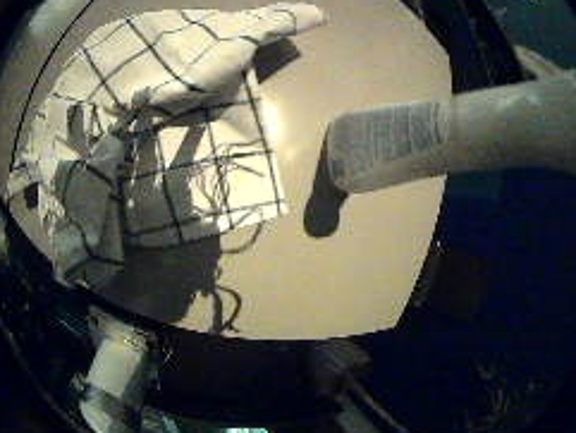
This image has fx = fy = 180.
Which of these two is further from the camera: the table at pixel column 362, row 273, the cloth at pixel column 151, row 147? the table
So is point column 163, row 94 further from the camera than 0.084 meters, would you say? yes
